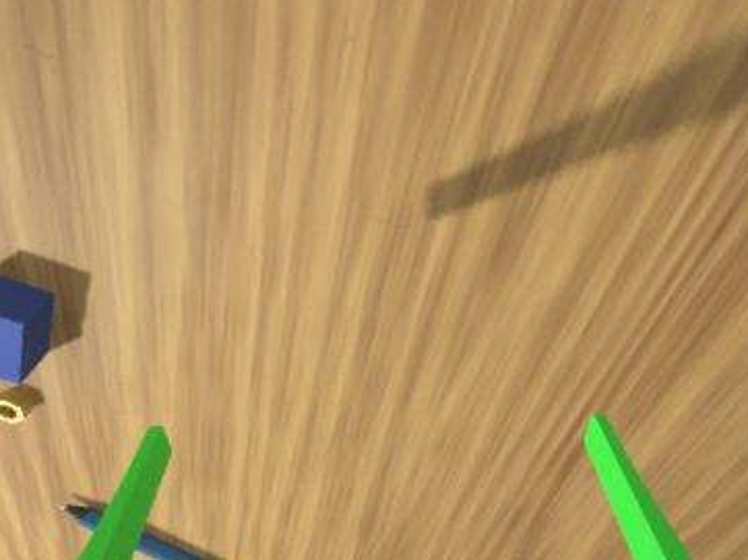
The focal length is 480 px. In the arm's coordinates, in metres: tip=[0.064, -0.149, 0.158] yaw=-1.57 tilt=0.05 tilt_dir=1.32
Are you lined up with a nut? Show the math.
Nut: at (11, 406)
Going straight down, the gripper lands at: (384, 290)
Offset right in the picture: about -0.158 m
Offset up in the picture: about -0.058 m
Picture right, in the arm's axes = (cos(yaw), sin(yaw)) = (cos(-1.57), sin(-1.57)) = (0.001, -1.000)
Picture up, in the arm's axes = (-sin(yaw), cos(yaw)) = (1.000, 0.001)
Move = offset right * picture right + offset up * picture up = -0.158 * (0.001, -1.000) + (-0.058) * (1.000, 0.001) = (-0.058, 0.158) m
Target = tip + move = (0.064, -0.149) + (-0.058, 0.158) = (0.006, 0.009) m
Distance to move = sqrt((-0.058)^2 + 0.158^2) = 0.168 m
Lined up (within 0.02 m)? 0.168 >= 0.02, so no
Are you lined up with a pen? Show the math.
Pen: at (170, 554)
Going straight down, the gripper lands at: (384, 290)
Offset right in the picture: about -0.118 m
Offset up in the picture: about -0.176 m
Picture right, in the arm's axes = (cos(yaw), sin(yaw)) = (cos(-1.57), sin(-1.57)) = (0.001, -1.000)
Picture up, in the arm's axes = (-sin(yaw), cos(yaw)) = (1.000, 0.001)
Move = offset right * picture right + offset up * picture up = -0.118 * (0.001, -1.000) + (-0.176) * (1.000, 0.001) = (-0.176, 0.118) m
Target = tip + move = (0.064, -0.149) + (-0.176, 0.118) = (-0.112, -0.031) m
Distance to move = sqrt((-0.176)^2 + 0.118^2) = 0.212 m
Lined up (within 0.02 m)? 0.212 >= 0.02, so no
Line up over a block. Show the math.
Block: at (1, 327)
Going straight down, the gripper lands at: (384, 290)
Offset right in the picture: about -0.131 m
Offset up in the picture: about -0.005 m
Picture right, in the arm's axes = (cos(yaw), sin(yaw)) = (cos(-1.57), sin(-1.57)) = (0.001, -1.000)
Picture up, in the arm's axes = (-sin(yaw), cos(yaw)) = (1.000, 0.001)
Move = offset right * picture right + offset up * picture up = -0.131 * (0.001, -1.000) + (-0.005) * (1.000, 0.001) = (-0.005, 0.131) m
Target = tip + move = (0.064, -0.149) + (-0.005, 0.131) = (0.059, -0.018) m
Distance to move = sqrt((-0.005)^2 + 0.131^2) = 0.131 m
Already lined up (within 0.02 m)? 0.131 >= 0.02, so no
